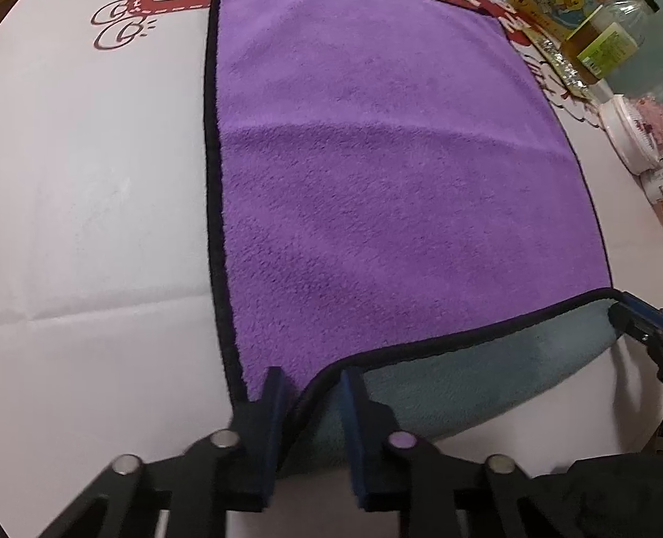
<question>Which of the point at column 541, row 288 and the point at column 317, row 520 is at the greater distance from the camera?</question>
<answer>the point at column 541, row 288</answer>
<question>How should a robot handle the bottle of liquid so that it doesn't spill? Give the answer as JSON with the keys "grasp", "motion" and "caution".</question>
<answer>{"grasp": "hold it firmly around the body without squeezing hard", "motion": "lift it slowly and keep it upright", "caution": "avoid knocking the other items close to it"}</answer>
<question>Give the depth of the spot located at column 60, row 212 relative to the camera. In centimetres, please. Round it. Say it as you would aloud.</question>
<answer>twelve centimetres</answer>
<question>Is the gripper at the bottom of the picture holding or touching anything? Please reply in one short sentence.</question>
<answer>Its jaws are at the near left corner of the cloth and seem to be gripping its edge.</answer>
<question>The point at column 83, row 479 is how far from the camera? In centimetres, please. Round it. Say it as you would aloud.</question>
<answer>ten centimetres</answer>
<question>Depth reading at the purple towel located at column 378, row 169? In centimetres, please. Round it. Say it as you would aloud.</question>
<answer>sixteen centimetres</answer>
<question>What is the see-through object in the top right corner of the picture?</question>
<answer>A bottle of amber liquid with a green label</answer>
